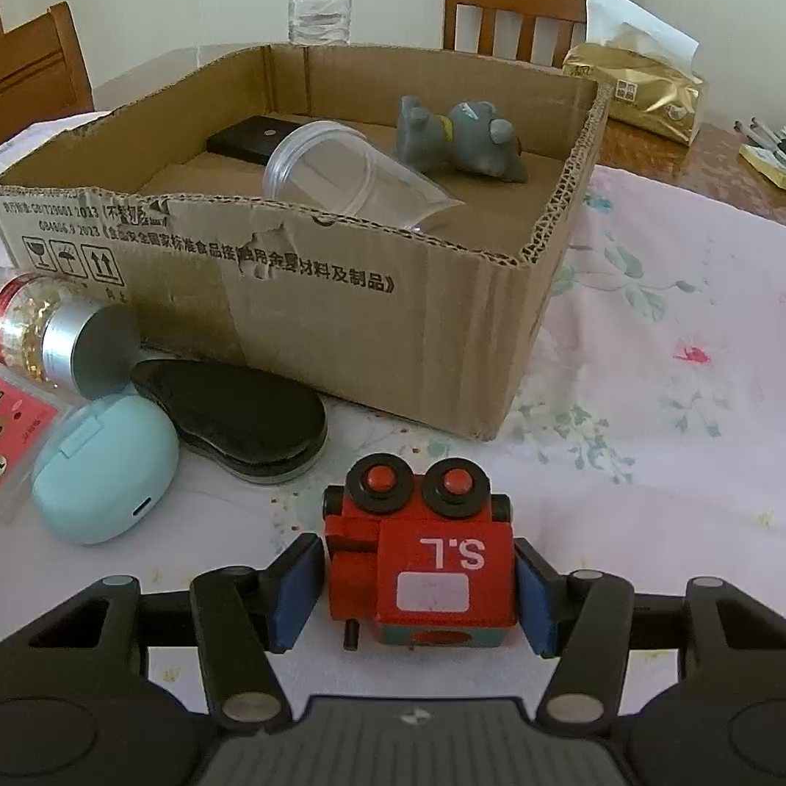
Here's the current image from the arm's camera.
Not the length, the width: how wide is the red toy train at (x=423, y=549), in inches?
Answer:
Maybe 1.8 inches.
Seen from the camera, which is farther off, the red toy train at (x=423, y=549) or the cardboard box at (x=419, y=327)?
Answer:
I'd go with the cardboard box.
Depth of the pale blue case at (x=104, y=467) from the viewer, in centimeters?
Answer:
Around 15.8 centimeters.
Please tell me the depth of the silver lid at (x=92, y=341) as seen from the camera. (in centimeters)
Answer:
Around 17.6 centimeters.
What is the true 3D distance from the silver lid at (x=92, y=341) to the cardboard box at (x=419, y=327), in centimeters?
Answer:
Estimated: 12.2 centimeters.
